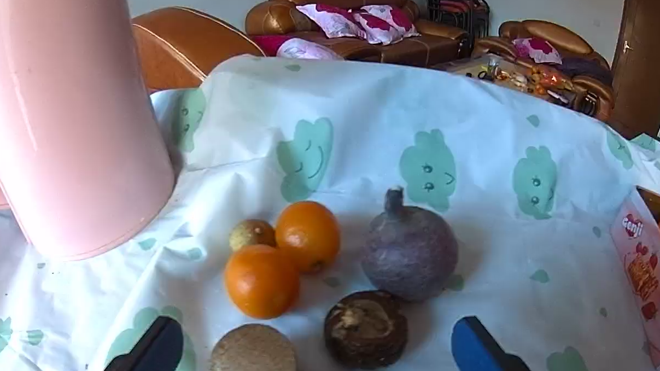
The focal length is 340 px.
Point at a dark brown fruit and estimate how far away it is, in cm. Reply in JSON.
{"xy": [366, 326], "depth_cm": 13.7}
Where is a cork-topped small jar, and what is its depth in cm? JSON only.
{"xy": [253, 363], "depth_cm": 11.6}
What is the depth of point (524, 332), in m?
0.150
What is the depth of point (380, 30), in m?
2.226
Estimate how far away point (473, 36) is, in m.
3.130
